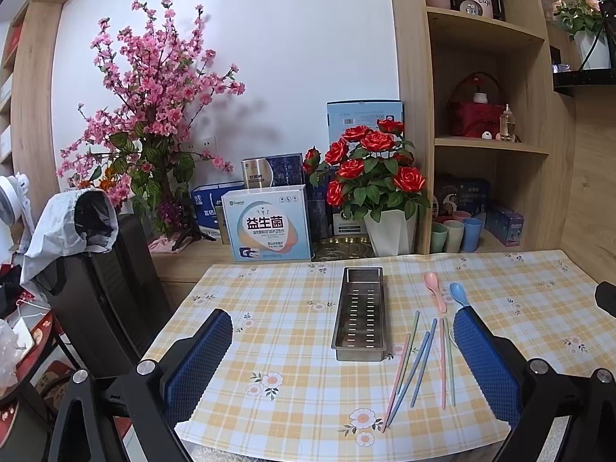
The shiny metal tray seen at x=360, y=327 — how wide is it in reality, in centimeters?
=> 9.7 cm
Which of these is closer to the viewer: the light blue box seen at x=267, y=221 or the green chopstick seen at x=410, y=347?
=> the green chopstick
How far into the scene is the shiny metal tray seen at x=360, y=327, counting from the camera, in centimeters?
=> 51.7 cm
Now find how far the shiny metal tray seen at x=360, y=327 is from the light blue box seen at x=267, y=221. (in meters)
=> 0.482 m
